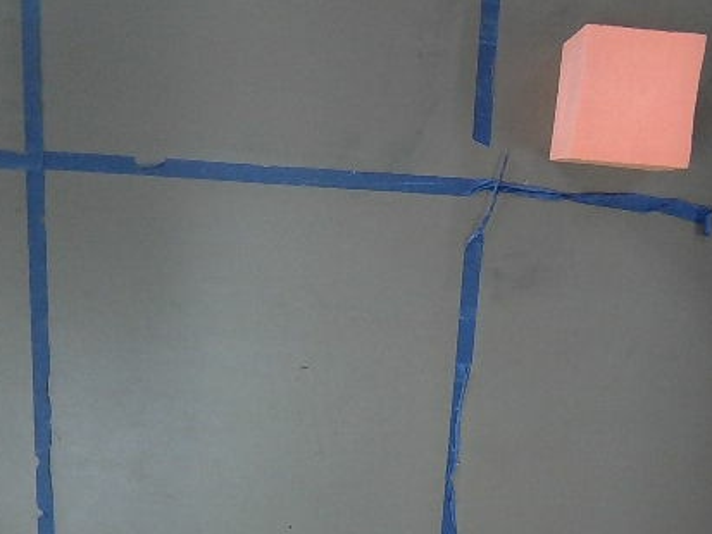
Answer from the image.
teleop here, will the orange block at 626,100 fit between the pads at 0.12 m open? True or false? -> true
